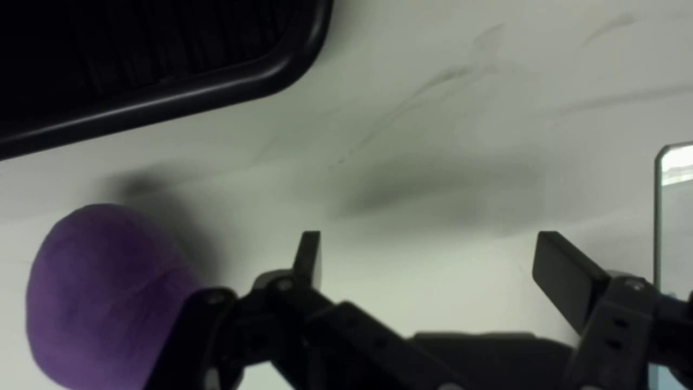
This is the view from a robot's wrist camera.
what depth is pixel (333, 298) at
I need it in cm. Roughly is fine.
20 cm
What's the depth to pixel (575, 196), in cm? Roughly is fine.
17 cm
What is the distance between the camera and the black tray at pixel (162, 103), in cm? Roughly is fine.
15 cm
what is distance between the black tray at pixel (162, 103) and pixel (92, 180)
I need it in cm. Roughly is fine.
7 cm
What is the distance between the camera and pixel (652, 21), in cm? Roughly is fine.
16 cm
